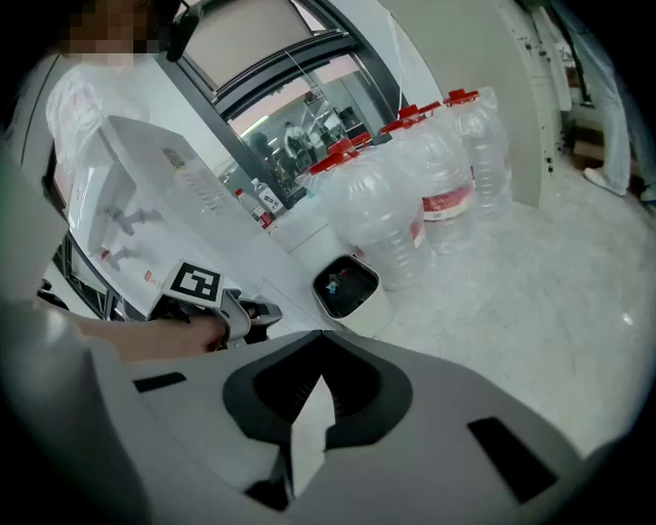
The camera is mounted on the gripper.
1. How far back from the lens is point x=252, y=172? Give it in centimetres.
Relative to the camera, point x=252, y=172 sits at a depth of 63.9 centimetres.
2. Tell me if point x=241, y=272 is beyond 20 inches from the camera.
No.
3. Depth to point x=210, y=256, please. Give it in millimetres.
The range from the camera to point x=210, y=256 is 214 millimetres.
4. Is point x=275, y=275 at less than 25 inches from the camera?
Yes.
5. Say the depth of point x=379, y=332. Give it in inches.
Measured from the camera, point x=379, y=332 is 18.0 inches away.
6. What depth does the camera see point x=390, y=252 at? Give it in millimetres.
Point x=390, y=252 is at a depth of 435 millimetres.
